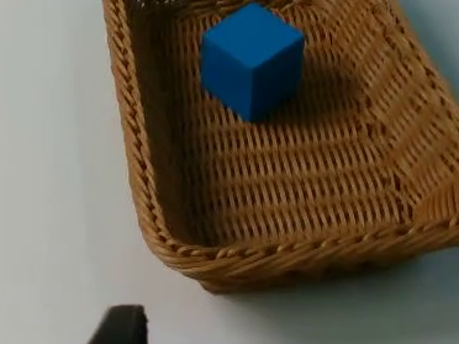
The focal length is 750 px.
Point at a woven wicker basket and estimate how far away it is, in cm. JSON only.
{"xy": [368, 172], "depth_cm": 49.5}
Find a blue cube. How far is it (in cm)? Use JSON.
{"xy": [252, 52], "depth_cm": 49.1}
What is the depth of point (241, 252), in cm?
38.9
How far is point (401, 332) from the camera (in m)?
0.431
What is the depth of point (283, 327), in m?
0.433
